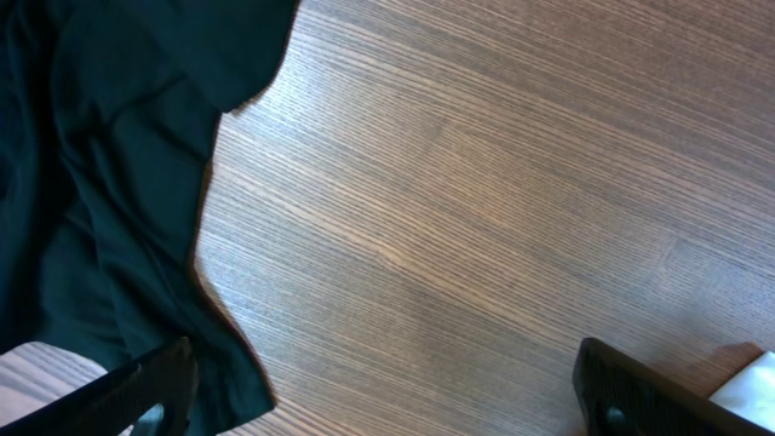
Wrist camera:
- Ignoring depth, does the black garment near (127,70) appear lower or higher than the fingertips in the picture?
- In the picture, the black garment near (127,70) appears higher than the fingertips.
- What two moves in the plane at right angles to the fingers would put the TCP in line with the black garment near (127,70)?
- Shift 158 mm to the left and 49 mm up.
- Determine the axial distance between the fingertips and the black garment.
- Looks like 181 mm.
